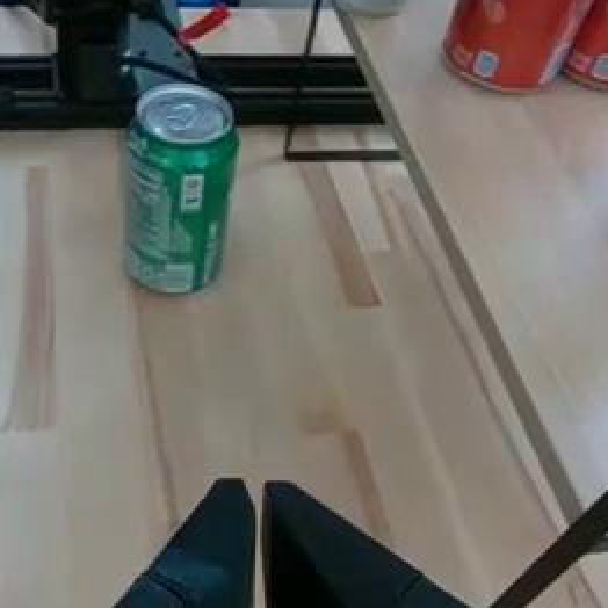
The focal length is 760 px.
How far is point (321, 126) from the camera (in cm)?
63.0
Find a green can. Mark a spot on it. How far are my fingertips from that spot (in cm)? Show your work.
Where the fingertips would meet: pixel (272, 517), depth ≈ 10.9 cm
Green can: pixel (182, 133), depth ≈ 41.0 cm
Forward = object depth - fingertip depth = 41.0 - 10.9 = 30.1 cm
Right of the fingertips ≈ -2.0 cm
Down from the fingertips ≈ -15.8 cm
Total distance = √(forward² + right² + down²) = √(30.1² + (-2.0)² + (-15.8)²) = 34.1 cm
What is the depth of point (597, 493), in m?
0.27
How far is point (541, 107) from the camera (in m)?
0.41
